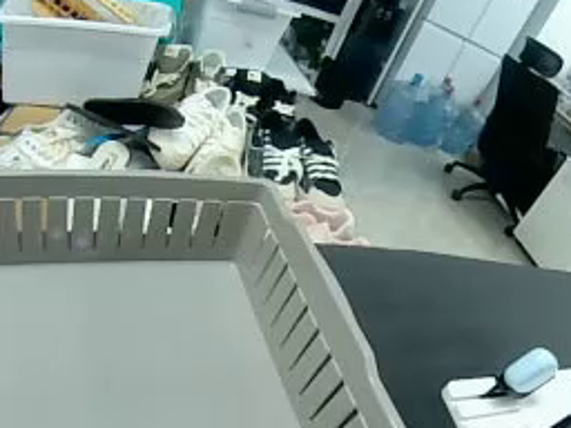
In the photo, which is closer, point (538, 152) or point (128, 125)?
point (128, 125)

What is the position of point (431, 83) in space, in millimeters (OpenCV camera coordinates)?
(1007, -968, 3182)

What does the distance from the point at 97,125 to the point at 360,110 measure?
8.994 feet

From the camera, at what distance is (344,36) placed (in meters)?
3.152

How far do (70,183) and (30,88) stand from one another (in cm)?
82.5

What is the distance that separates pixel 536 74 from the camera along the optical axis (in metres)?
2.148

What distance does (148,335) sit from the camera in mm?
321

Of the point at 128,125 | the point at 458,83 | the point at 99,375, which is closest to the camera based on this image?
the point at 99,375

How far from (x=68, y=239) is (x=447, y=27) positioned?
3.381 metres

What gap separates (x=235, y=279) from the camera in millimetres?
397

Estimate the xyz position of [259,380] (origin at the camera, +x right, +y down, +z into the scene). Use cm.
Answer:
(-2.0, 11.8, 32.1)

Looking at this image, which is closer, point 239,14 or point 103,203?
point 103,203

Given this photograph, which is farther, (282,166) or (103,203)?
(282,166)

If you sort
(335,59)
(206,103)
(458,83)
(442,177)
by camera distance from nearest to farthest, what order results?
(206,103)
(442,177)
(335,59)
(458,83)

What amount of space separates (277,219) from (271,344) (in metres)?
0.095

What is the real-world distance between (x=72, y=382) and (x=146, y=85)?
98.0 centimetres

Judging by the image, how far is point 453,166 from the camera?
9.851 ft

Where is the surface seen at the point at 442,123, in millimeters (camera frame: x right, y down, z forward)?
(1061, -658, 3106)

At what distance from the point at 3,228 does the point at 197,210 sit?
6.09 inches

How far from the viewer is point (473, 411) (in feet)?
1.143

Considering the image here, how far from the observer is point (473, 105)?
3363 millimetres

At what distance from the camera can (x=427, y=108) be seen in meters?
2.993

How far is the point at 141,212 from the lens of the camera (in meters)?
0.352
